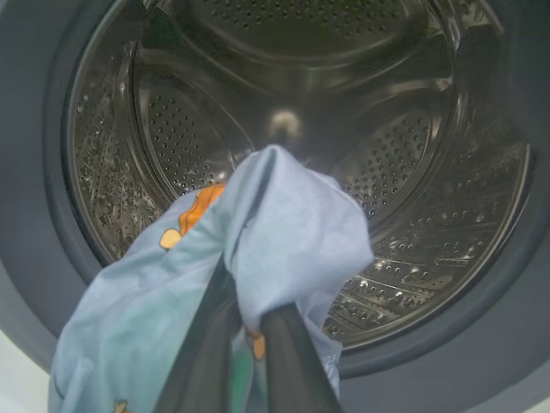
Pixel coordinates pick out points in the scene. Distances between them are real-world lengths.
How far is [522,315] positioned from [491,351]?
0.03 meters

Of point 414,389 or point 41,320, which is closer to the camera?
point 41,320

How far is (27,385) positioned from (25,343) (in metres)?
0.05

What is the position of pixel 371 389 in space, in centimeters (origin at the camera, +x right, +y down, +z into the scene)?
(7.0, 13.3, 21.1)

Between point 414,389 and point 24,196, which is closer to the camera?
point 24,196

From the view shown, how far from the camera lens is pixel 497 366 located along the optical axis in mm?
160

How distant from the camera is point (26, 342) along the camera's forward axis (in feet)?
0.44

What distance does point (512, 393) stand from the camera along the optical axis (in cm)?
14.9

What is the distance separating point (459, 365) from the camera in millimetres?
182

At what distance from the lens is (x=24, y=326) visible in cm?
13.2

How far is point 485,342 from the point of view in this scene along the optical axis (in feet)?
0.57

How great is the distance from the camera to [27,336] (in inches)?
5.29

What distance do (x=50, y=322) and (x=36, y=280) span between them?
25 mm

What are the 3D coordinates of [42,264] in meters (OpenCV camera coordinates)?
(-0.134, 0.034, 0.152)

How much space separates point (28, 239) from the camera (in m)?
0.14

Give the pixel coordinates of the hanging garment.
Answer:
[290,240]

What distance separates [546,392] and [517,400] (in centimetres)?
1.4
